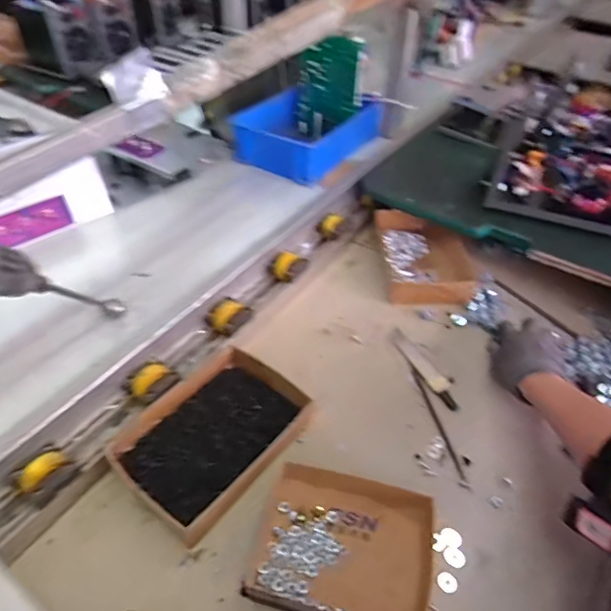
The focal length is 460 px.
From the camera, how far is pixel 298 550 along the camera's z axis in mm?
488

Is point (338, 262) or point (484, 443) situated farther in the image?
point (338, 262)

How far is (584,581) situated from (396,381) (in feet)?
0.988

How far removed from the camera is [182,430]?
1.891ft

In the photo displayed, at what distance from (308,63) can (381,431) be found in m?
0.766

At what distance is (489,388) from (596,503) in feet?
0.740

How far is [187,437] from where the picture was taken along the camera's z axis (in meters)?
0.570

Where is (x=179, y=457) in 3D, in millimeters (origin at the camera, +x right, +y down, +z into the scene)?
(-150, 180, 549)

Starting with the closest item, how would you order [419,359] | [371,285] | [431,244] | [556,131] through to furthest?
[419,359] → [371,285] → [431,244] → [556,131]

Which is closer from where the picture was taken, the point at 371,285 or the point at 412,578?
the point at 412,578

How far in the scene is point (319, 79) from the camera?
3.167 ft

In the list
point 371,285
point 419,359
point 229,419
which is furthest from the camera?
point 371,285

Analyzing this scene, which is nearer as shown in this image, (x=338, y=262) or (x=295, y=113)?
(x=338, y=262)

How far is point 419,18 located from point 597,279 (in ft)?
1.913

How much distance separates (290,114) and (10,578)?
0.940 metres

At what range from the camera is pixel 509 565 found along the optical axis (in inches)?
19.30

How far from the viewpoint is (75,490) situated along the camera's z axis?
49.9 centimetres

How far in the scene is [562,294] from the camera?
2.578 feet

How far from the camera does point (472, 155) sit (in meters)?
1.031

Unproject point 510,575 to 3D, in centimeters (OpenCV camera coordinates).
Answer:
(21.5, 28.3, 48.3)

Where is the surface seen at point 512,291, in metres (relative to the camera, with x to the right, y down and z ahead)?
(0.372, -0.024, 0.830)

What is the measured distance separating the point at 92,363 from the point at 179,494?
19.8 cm

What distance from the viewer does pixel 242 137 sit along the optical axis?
98.4cm
